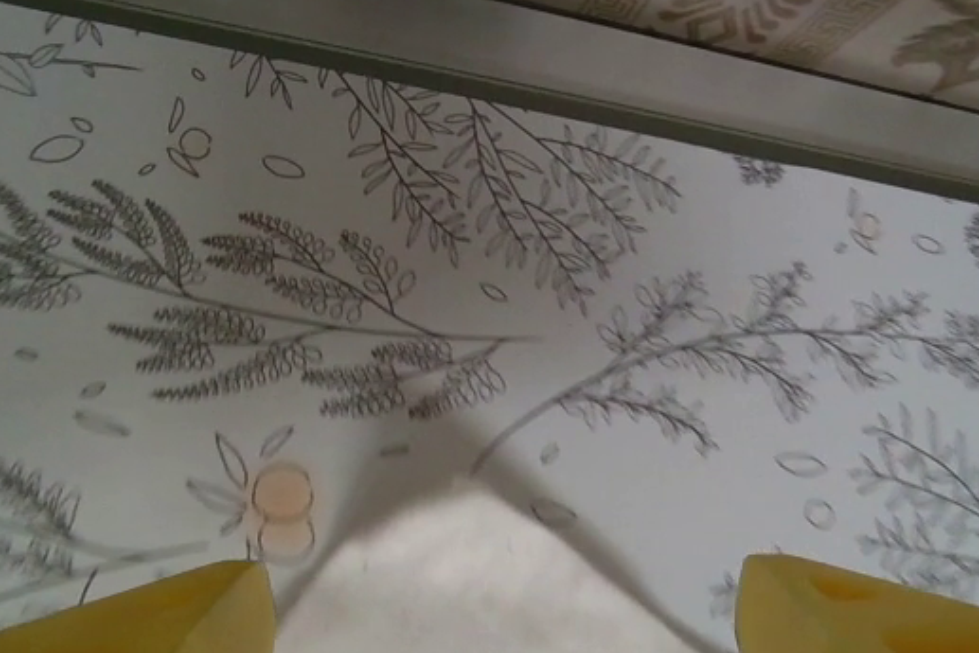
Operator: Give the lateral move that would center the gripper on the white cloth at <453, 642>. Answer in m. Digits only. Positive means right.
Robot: -0.009
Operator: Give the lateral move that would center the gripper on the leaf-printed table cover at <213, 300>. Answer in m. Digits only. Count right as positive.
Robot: -0.053
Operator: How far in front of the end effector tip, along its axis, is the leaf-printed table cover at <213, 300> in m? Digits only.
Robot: 0.054
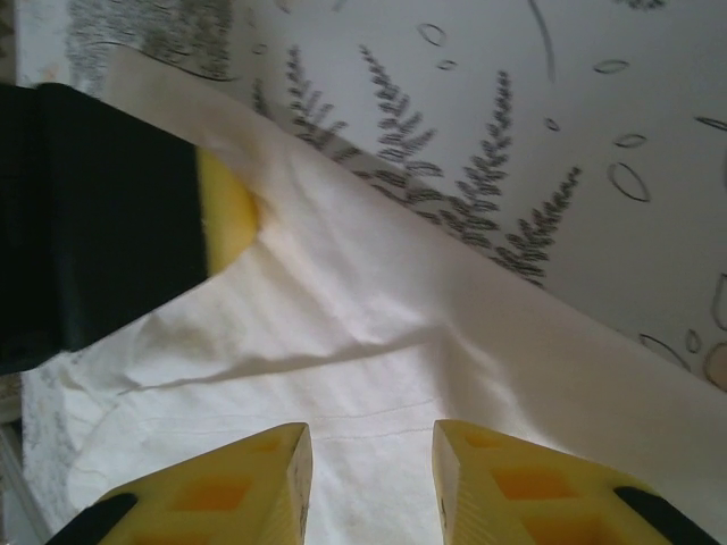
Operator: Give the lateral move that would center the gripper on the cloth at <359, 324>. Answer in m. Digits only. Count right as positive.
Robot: -0.003
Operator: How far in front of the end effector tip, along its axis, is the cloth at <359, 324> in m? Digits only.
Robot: 0.048
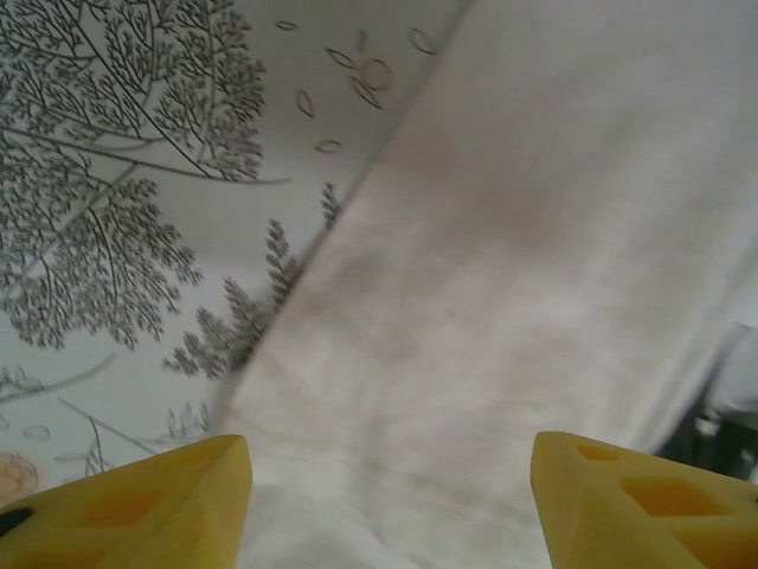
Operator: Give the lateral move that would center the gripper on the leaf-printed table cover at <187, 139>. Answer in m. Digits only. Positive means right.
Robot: -0.052
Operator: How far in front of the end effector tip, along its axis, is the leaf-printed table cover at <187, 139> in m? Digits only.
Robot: 0.053
